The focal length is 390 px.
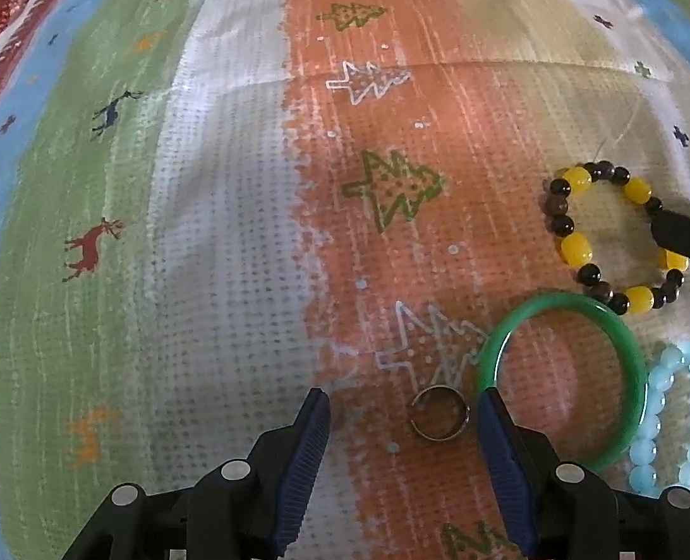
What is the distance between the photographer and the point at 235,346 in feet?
0.436

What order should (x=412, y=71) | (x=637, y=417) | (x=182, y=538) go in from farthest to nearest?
(x=412, y=71)
(x=637, y=417)
(x=182, y=538)

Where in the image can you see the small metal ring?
(438, 415)

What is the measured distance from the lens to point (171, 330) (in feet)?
0.446

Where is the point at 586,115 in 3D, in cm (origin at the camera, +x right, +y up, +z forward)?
(12.5, 9.2, 16.6)

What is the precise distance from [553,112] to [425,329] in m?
0.135

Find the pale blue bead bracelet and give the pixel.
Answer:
(674,418)

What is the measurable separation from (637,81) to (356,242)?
22.0cm

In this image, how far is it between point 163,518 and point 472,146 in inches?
6.93

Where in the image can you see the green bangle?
(563, 381)

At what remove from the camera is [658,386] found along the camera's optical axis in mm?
118

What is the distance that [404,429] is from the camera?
12.3cm

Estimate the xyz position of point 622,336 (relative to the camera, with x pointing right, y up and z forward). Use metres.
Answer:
(0.112, -0.022, 0.127)

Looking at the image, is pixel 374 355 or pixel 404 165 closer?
pixel 374 355

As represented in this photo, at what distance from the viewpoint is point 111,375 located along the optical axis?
5.16 inches

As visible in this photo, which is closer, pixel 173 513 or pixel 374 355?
pixel 173 513

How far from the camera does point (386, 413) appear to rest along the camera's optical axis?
12.5 centimetres

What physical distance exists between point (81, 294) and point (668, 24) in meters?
0.490

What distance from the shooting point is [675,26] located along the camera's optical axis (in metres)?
0.210

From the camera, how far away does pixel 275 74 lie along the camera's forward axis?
0.597 feet

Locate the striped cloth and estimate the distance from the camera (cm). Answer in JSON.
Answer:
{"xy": [206, 204], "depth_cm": 15.4}
